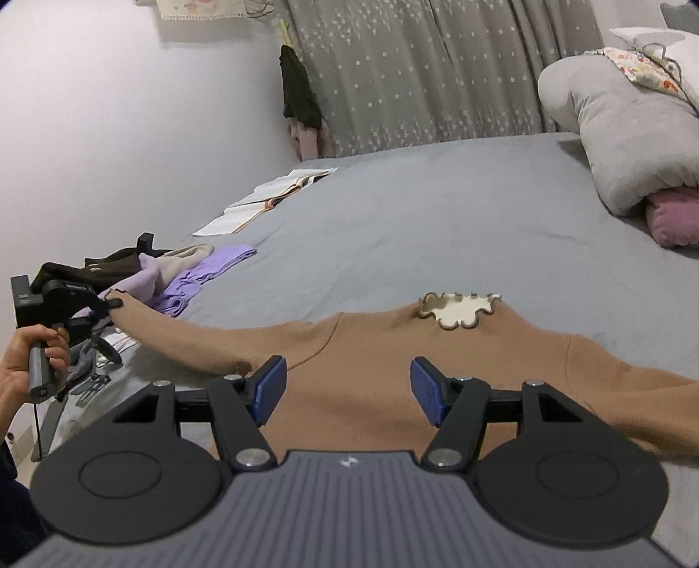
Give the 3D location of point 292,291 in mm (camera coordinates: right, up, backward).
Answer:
(-97, -9, -534)

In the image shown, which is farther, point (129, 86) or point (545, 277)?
point (129, 86)

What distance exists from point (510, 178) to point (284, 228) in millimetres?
605

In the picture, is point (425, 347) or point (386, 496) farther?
point (425, 347)

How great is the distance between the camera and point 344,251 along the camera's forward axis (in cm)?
60.7

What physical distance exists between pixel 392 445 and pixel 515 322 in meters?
0.175

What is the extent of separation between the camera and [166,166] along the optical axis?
1680mm

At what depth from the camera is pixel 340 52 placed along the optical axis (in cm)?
210.4

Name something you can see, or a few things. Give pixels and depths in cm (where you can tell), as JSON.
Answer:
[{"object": "starred curtain", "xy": [414, 74], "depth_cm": 197.8}, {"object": "cream scalloped collar", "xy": [458, 308], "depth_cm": 35.5}, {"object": "tan knit sweater", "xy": [384, 349], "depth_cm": 33.9}, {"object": "grey duvet", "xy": [620, 131]}, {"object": "open book", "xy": [270, 197], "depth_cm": 120.9}, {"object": "grey bed", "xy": [414, 210], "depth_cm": 68.4}]

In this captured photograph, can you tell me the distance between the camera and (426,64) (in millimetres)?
1892

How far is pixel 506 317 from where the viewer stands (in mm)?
313

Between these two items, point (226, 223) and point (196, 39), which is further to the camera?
point (196, 39)

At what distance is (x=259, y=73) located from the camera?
2.146m

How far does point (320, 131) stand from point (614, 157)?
2.348 meters

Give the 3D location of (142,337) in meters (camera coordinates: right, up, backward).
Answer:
(-0.302, -0.075, -0.399)

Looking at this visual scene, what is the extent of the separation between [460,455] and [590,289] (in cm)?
37.3

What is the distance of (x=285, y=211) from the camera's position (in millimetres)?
1011

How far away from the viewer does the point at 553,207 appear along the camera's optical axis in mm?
521
